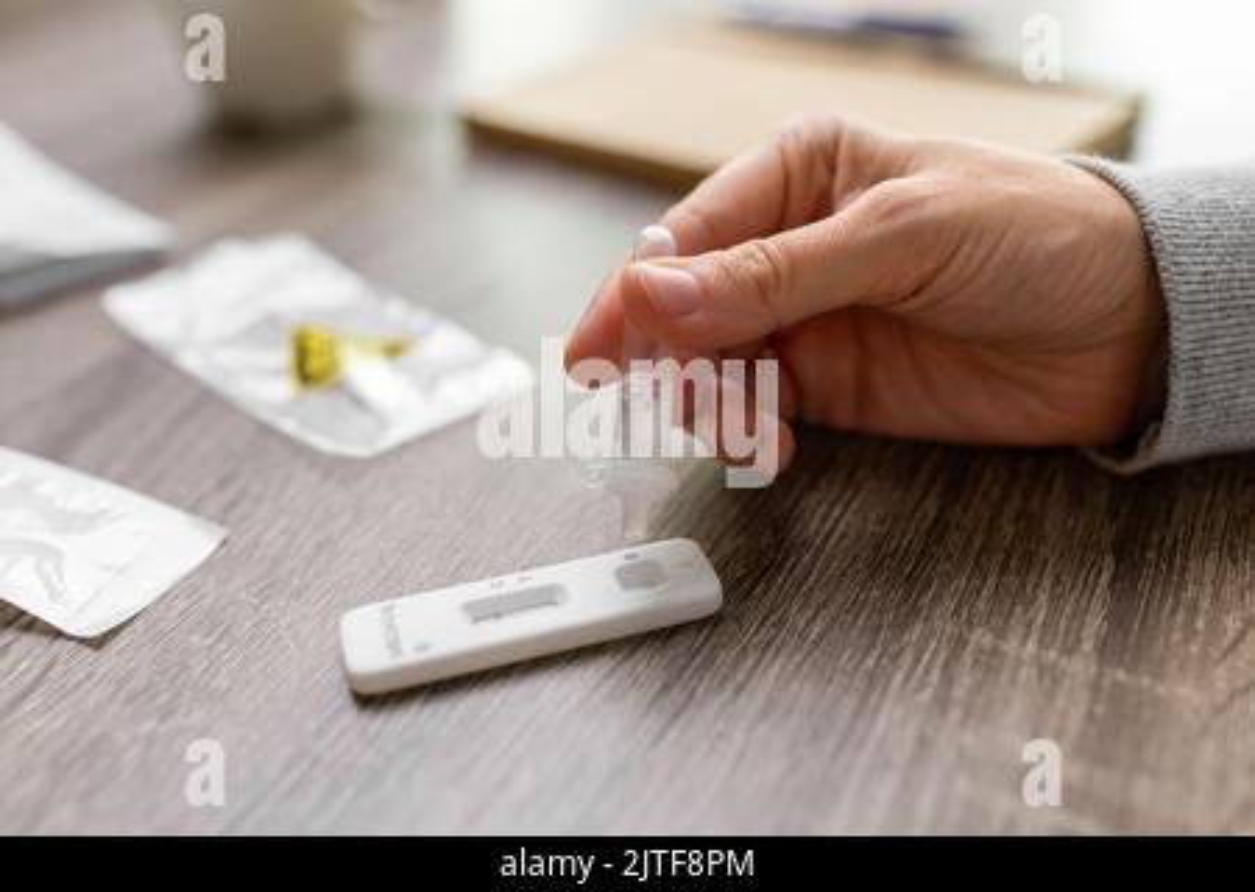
> Measure the straight-line distance from the point at (609, 570) to the white rapid test cassette at (525, 614). [cm] No need to be exact. Format: JSON
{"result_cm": 2}
> Checking: how far is the white rapid test cassette at (525, 614) from my camera right now? [cm] No need to be exact. Format: JSON
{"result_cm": 32}
> Tell me the distance between the point at (734, 319) and the point at (946, 455). [cm] No need to be exact. Format: JSON
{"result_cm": 6}
> How far off is the point at (930, 533) from whoever took this picture? [cm] No need to be exact. Format: JSON
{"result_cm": 35}
